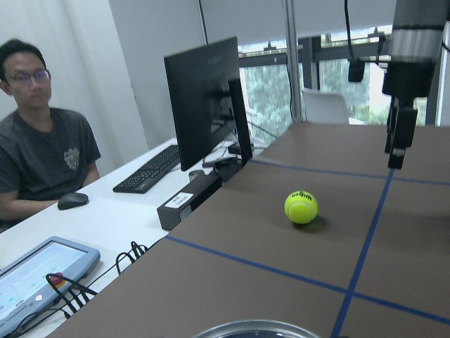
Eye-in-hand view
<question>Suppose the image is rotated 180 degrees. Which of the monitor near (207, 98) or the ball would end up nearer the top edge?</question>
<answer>The ball</answer>
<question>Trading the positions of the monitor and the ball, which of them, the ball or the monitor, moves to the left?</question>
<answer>The ball</answer>
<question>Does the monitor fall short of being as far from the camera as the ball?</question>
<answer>No</answer>
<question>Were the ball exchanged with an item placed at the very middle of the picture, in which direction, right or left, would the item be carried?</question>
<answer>Right</answer>
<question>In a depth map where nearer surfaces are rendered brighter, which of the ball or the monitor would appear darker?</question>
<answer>The monitor</answer>
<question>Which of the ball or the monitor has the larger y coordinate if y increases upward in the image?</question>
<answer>The monitor</answer>
